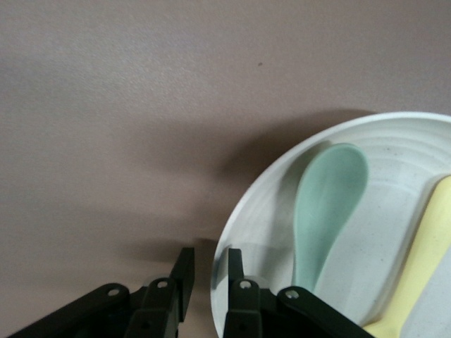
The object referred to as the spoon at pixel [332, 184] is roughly seventy-two millimetres long.
